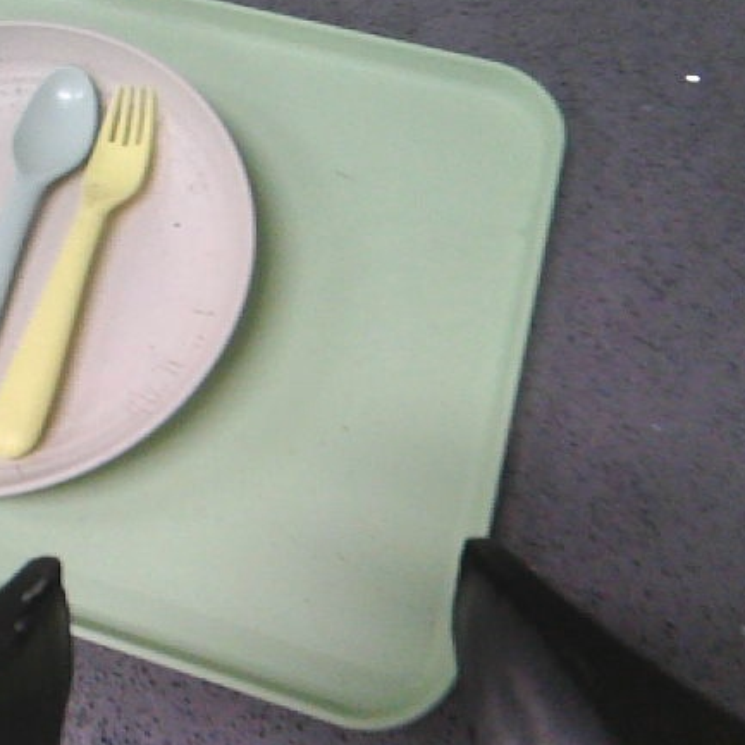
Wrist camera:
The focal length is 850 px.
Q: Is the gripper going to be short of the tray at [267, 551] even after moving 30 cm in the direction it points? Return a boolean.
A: false
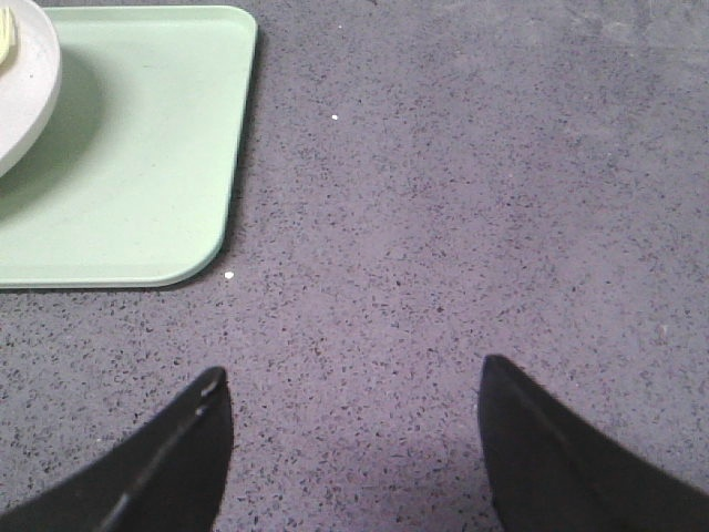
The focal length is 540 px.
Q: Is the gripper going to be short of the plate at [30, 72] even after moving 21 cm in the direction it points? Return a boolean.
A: true
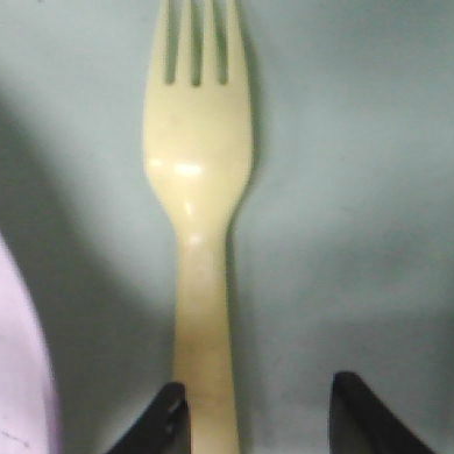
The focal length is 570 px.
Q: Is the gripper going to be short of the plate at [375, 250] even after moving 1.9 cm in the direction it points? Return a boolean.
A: true
